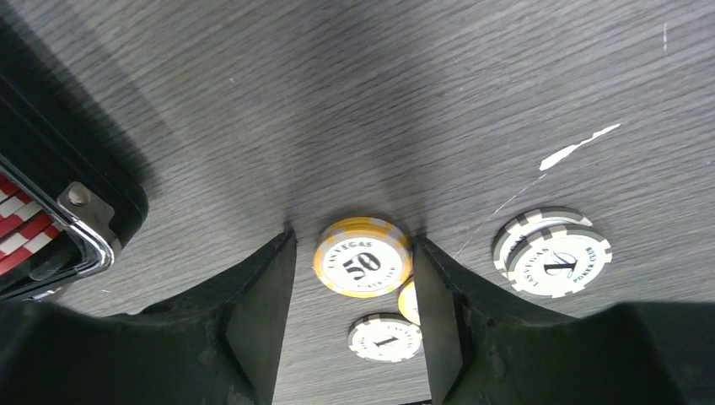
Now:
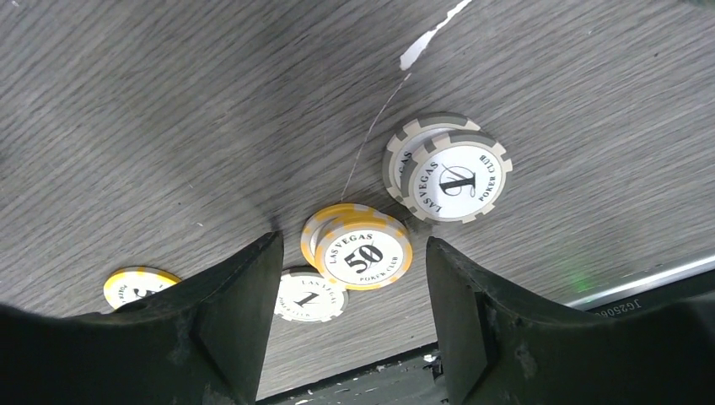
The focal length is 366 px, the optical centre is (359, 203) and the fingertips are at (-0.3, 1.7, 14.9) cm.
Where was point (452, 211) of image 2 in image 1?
[546, 287]
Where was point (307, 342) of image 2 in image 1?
[368, 377]
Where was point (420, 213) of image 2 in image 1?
[518, 285]
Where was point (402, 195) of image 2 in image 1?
[507, 268]
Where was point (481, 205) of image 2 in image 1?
[573, 285]
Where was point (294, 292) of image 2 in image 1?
[377, 334]
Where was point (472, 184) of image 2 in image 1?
[572, 268]
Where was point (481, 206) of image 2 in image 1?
[573, 286]
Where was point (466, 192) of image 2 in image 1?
[564, 274]
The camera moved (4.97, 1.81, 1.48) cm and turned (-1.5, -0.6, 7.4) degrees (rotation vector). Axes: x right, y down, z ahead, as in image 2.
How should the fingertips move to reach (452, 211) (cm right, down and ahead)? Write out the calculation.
Match in image 1: (546, 287)
Lens distortion: small
Corrected for the turn = (546, 287) rotated by (1.5, 0.6, -7.4) degrees = (559, 252)
Disparity in x = 559 - 452 = 107 px
Pixels from centre = 559 - 359 = 200 px
Depth = (focal length · move right - pixels from centre · move ahead) / disparity = (366 · 4.97 - 200 · 1.48) / 107 = (1819.02 - 296) / 107 = 1523.02 / 107 = 14.2 cm
Right of the camera = (x - centre x) · depth / focal length = (452 - 359) · 14.2 / 366 = 3.6 cm
Down from the camera = (y - centre y) · depth / focal length = (211 - 203) · 14.2 / 366 = 0.3 cm
From the fingertips = (right, down, depth) - fingertips = (3.6, 0.3, 14.2) - (-0.3, 1.7, 14.9) = (3.9, -1.4, -0.7) cm
Would the fingertips close on that exact spot? maybe
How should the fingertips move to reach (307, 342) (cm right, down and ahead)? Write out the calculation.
Match in image 1: (368, 377)
Lens distortion: small
Corrected for the turn = (368, 377) rotated by (1.5, 0.6, -7.4) degrees = (393, 363)
Disparity in x = 393 - 307 = 86 px
Pixels from centre = 393 - 359 = 34 px
Depth = (focal length · move right - pixels from centre · move ahead) / disparity = (366 · 4.97 - 34 · 1.48) / 86 = (1819.02 - 50.32) / 86 = 1768.7 / 86 = 20.6 cm
Right of the camera = (x - centre x) · depth / focal length = (307 - 359) · 20.6 / 366 = -2.9 cm
Down from the camera = (y - centre y) · depth / focal length = (342 - 203) · 20.6 / 366 = 7.8 cm
From the fingertips = (right, down, depth) - fingertips = (-2.9, 7.8, 20.6) - (-0.3, 1.7, 14.9) = (-2.6, 6.1, 5.7) cm
Would the fingertips close on that exact spot? no
